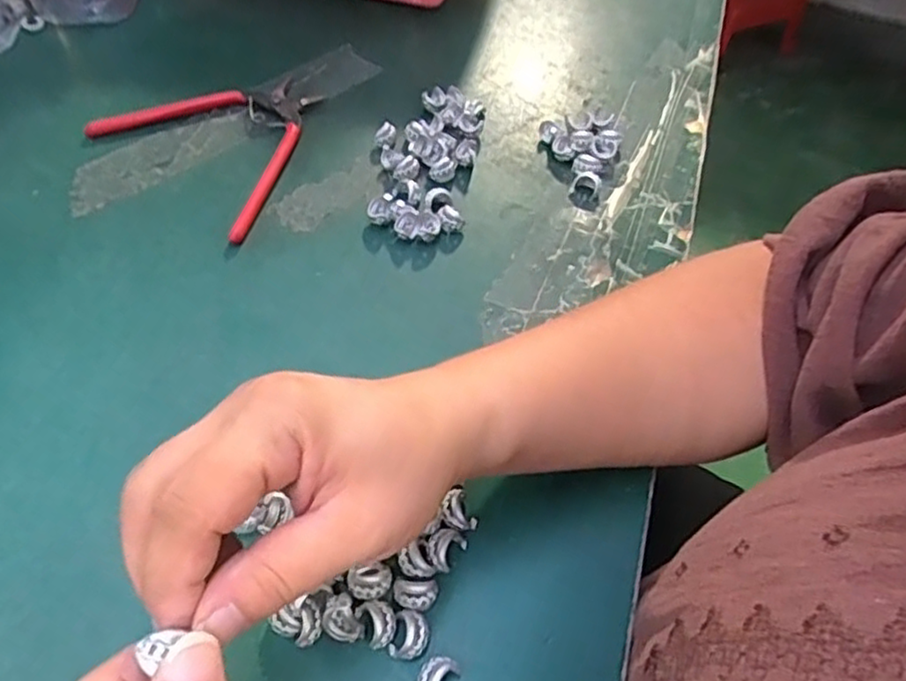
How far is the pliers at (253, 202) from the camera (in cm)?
44.4
